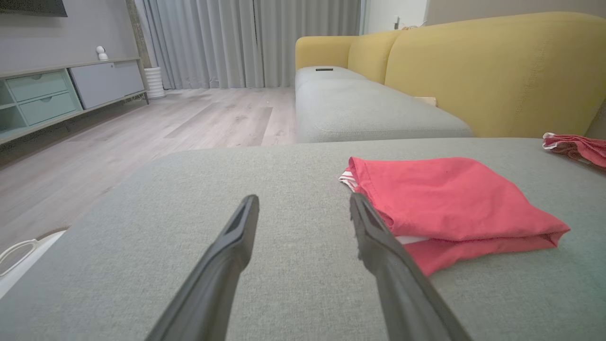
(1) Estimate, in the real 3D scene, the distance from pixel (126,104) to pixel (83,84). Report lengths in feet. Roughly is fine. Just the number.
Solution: 3
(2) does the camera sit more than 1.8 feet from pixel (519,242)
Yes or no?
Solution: no
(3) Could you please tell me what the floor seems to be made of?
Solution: The floor seems to be made of light wood or wood-look planks.
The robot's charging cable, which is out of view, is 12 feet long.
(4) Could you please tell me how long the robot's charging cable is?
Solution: The robot's charging cable is 12 feet long.
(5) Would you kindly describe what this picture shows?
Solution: A gripper with two dark fingers is over a grey-green upholstered surface with folded red cloth on it, in a room with a yellow-backed sofa, a low cabinet and grey curtains.
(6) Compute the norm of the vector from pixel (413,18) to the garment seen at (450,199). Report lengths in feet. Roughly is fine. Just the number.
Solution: 7
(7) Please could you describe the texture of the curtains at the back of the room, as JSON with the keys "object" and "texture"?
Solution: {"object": "curtains", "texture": "vertical folds"}
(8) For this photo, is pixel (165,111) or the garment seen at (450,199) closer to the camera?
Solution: garment seen at (450,199)
